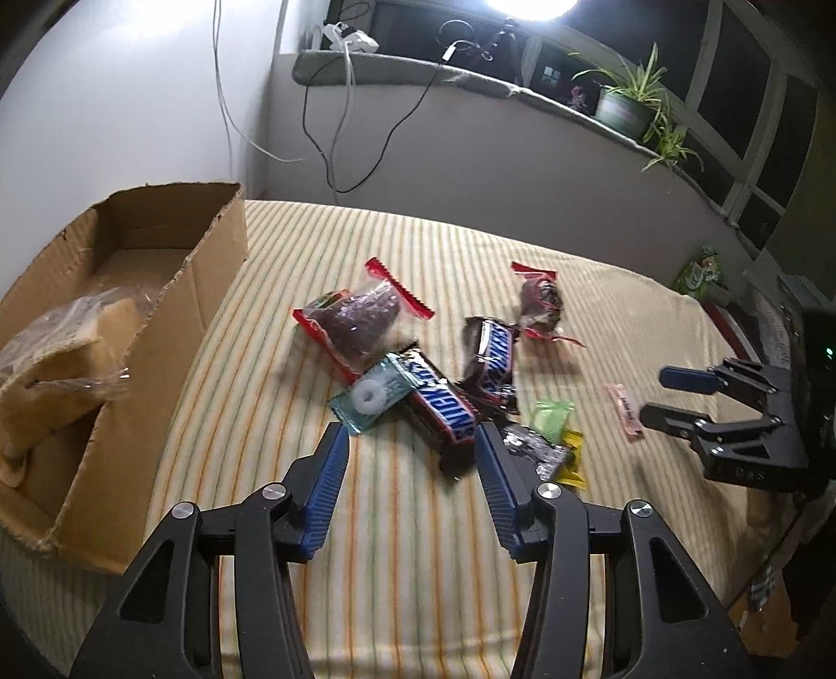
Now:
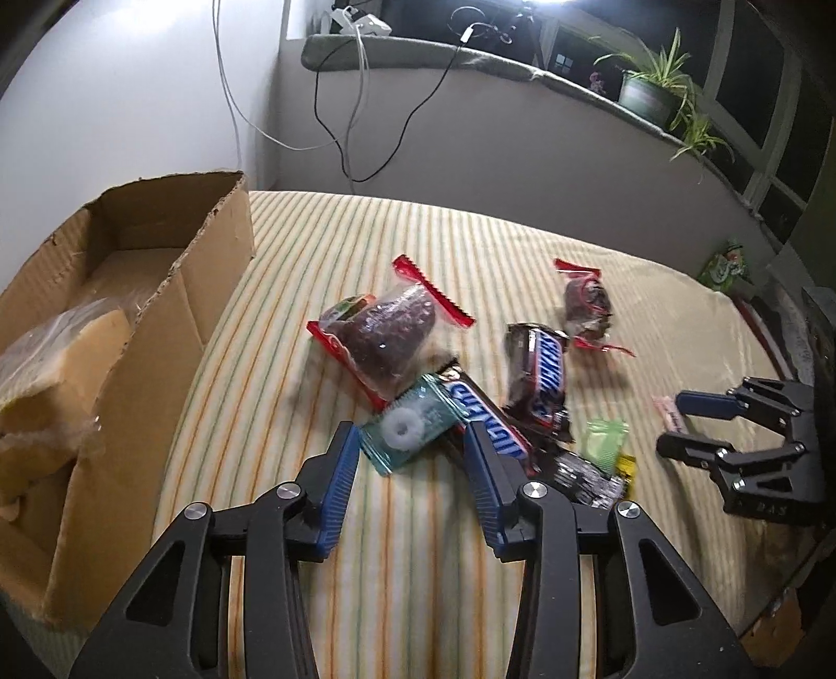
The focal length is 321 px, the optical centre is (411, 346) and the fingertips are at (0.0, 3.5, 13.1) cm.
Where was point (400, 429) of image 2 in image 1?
[367, 396]
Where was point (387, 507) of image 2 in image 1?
[355, 461]
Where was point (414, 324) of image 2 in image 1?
[380, 312]
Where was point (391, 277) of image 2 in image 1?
[364, 276]
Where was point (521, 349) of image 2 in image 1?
[475, 337]
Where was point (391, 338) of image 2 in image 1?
[361, 322]
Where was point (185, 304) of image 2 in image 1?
[193, 292]
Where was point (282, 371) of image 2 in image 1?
[271, 352]
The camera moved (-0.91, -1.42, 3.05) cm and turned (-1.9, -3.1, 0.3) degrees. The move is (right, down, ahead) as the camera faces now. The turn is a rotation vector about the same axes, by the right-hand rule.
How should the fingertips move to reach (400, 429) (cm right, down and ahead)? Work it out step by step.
Match in image 1: (367, 396)
Lens distortion: small
Corrected for the turn = (367, 396) rotated by (1.9, 3.1, -0.3) degrees = (385, 385)
Disparity in y = 385 - 429 = -44 px
Pixels from centre = 385 - 346 = 39 px
Depth = (focal length * move down - pixels from centre * move ahead) / disparity = (321 * (-1.42) - 39 * 3.05) / (-44) = (-455.82 - 118.95) / (-44) = -574.77 / (-44) = 13.1 cm
Right of the camera = (x - centre x) * depth / focal length = (400 - 411) * 13.1 / 321 = -0.4 cm
Down from the camera = (y - centre y) * depth / focal length = (429 - 346) * 13.1 / 321 = 3.4 cm
From the fingertips = (right, down, depth) - fingertips = (-0.4, 3.4, 13.1) - (0.0, 3.5, 13.1) = (-0.4, -0.1, 0.0) cm
Would closing now pinch that exact spot? yes
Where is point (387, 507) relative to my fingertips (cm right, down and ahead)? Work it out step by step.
Match in image 1: (355, 461)
Lens distortion: too large to triangulate
Depth: about 11.7 cm
Right of the camera: about -1.0 cm
Down from the camera: about 6.4 cm
From the fingertips = (right, down, depth) - fingertips = (-1.0, 6.4, 11.7) - (0.0, 3.5, 13.1) = (-1.0, 2.9, -1.4) cm
Would closing now pinch that exact spot? no
